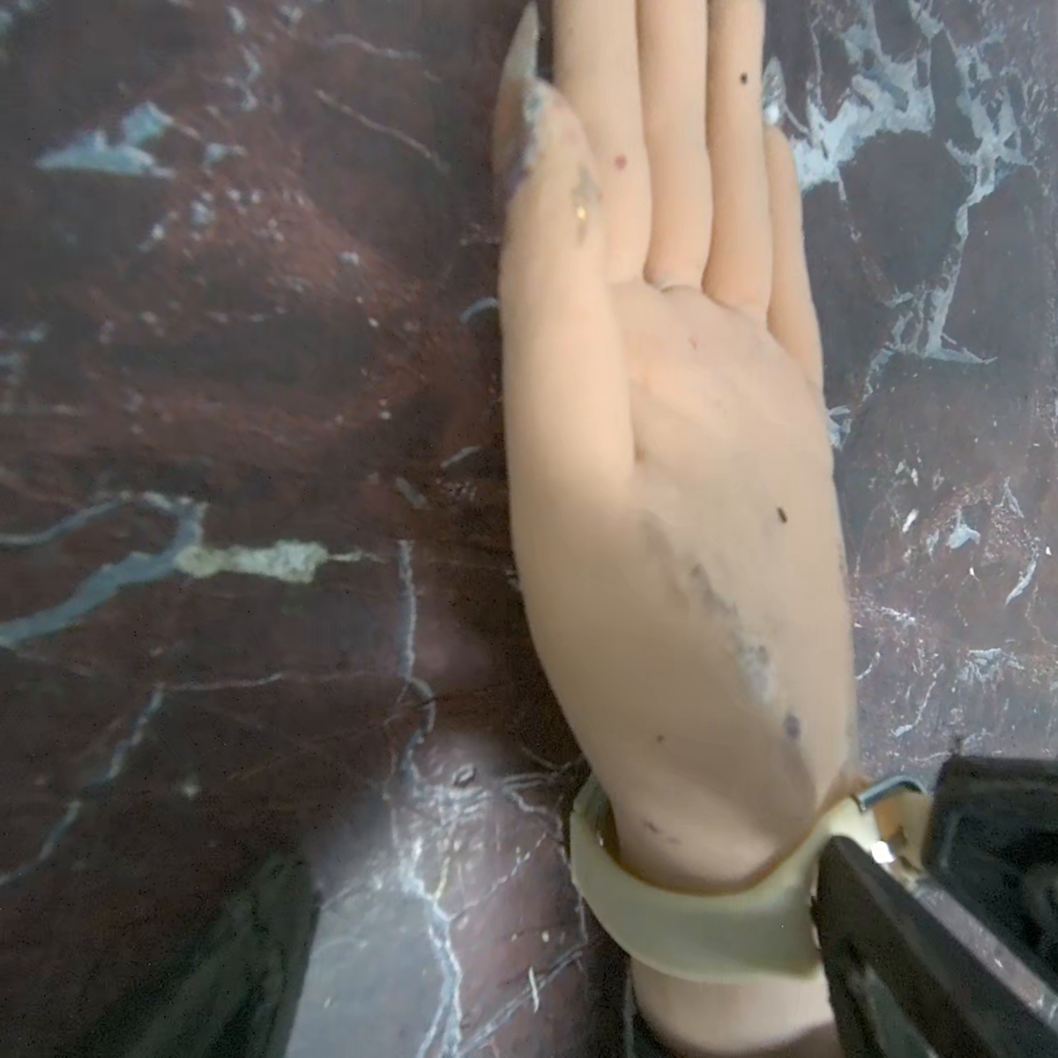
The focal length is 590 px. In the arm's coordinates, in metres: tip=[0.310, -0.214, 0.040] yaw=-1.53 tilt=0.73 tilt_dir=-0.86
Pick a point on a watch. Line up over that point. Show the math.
Watch: at (695, 926)
Where the gripper would land: (484, 799)
Gap right in the picture ≈ 0.019 m
Gap up in the picture ≈ -0.011 m
Picture right, in the arm's axes = (cos(yaw), sin(yaw)) = (cos(-1.53), sin(-1.53)) = (0.041, -0.999)
Picture up, in the arm's axes = (-sin(yaw), cos(yaw)) = (0.999, 0.041)
Move = gap right · picture right + gap up · picture up = 0.019 · (0.041, -0.999) + (-0.011) · (0.999, 0.041) = (-0.010, -0.019) m
Target = tip + move = (0.310, -0.214) + (-0.010, -0.019) = (0.300, -0.233) m
Length of the move = √((-0.010)² + (-0.019)²) = 0.021 m
Lined up before the move (within 0.02 m)? 0.021 ≥ 0.02, so no
